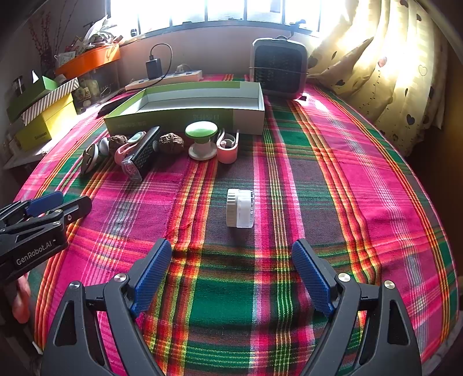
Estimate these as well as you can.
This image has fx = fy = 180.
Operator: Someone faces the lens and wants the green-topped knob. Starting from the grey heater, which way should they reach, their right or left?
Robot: right
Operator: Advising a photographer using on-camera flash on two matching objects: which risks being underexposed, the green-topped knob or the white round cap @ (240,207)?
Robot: the green-topped knob
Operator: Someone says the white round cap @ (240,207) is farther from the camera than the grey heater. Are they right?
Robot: no
